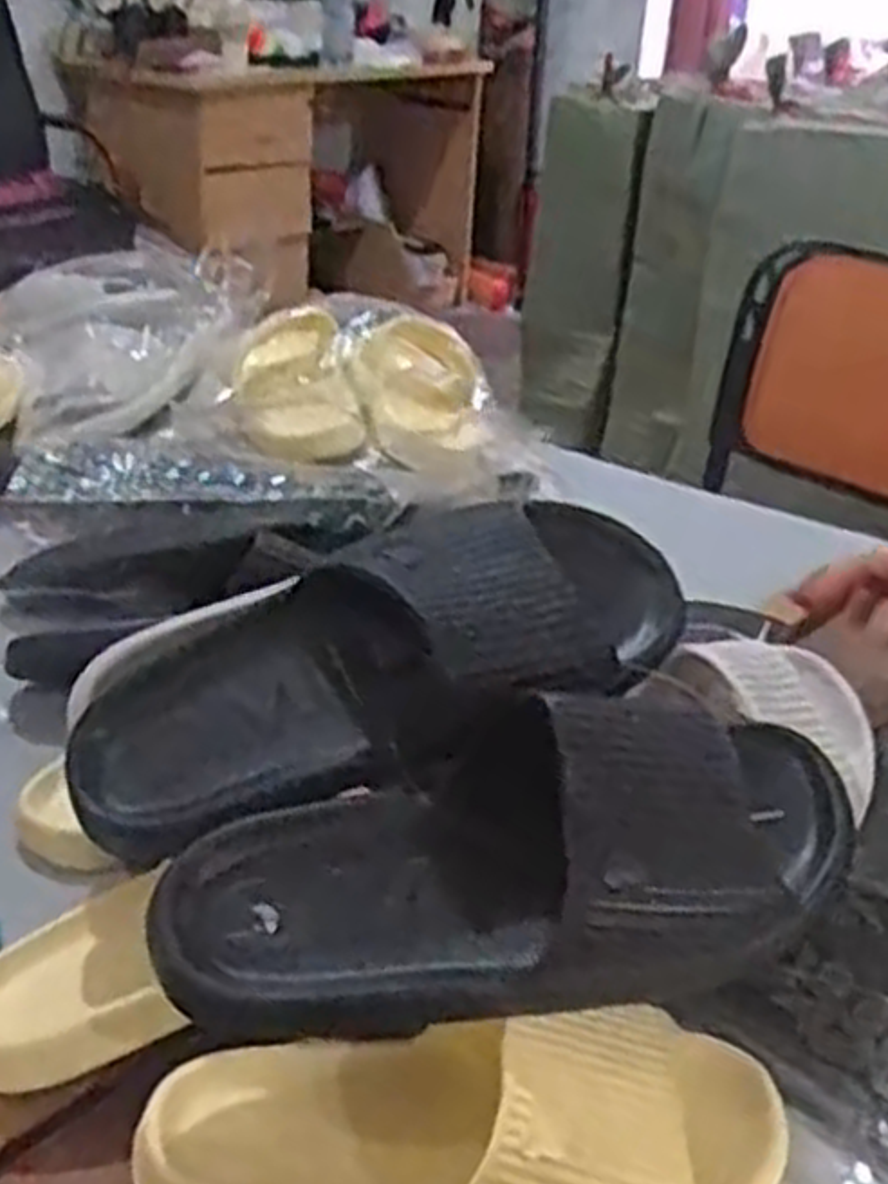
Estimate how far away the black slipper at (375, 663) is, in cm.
58.3
